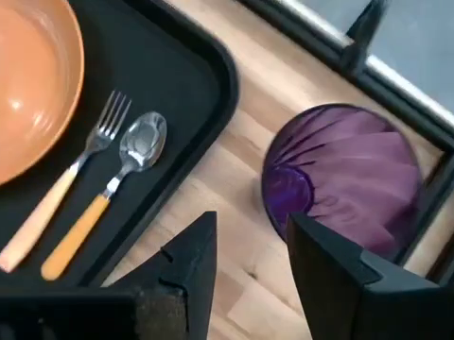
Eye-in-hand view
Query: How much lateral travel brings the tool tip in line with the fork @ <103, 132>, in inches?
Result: left: 5.5
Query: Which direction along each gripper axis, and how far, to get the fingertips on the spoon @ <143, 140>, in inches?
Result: left: 3.7 / down: 0.9 / forward: 8.0
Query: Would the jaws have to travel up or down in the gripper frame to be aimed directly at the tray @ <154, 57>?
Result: up
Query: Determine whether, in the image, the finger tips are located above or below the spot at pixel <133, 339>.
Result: Above
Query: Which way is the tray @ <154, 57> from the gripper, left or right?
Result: left
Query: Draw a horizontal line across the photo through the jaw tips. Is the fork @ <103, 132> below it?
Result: No
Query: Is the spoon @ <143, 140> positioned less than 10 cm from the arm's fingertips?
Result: No
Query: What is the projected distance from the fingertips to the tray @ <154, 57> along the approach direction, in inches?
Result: 10.3
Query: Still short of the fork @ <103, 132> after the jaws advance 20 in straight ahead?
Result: No
